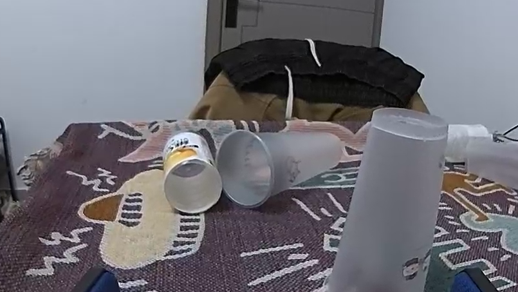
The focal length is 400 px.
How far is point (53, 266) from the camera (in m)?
0.30
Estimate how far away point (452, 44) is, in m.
1.43
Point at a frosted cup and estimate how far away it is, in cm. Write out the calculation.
Position in the image: (376, 280)
Edge pixels: (348, 213), (435, 224)
Size in pixels = √((435 − 348)² + (224 − 213)²) = 88 px
Actual size ≈ 6.3 cm
Depth = focal length × actual size / size in pixels = 400 × 6.3 / 88 = 28.6 cm
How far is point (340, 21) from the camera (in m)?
1.91
